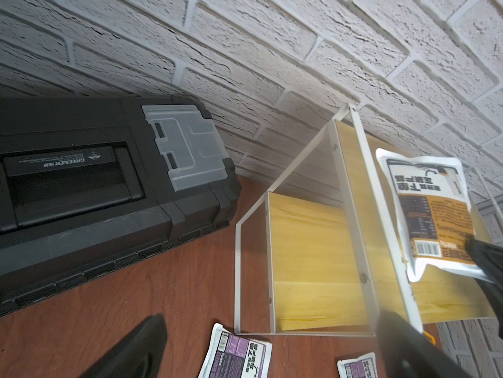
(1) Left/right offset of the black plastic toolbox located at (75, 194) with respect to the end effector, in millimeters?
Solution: Left by 215 mm
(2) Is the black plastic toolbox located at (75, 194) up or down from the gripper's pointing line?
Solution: Down
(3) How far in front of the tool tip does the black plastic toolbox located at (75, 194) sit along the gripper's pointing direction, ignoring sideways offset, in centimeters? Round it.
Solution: Approx. 16 cm
